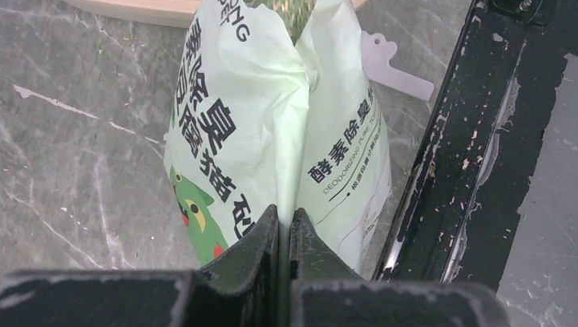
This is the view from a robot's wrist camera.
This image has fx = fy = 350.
front-most of point (224, 216), point (77, 259): point (224, 216)
point (510, 243) distance from lens: 34.3 cm
distance camera to point (32, 257): 36.1 cm
3D dist point (32, 257) to point (510, 243): 49.3 cm
point (422, 236) z-depth: 35.1 cm
estimated depth of point (2, 189): 37.1 cm
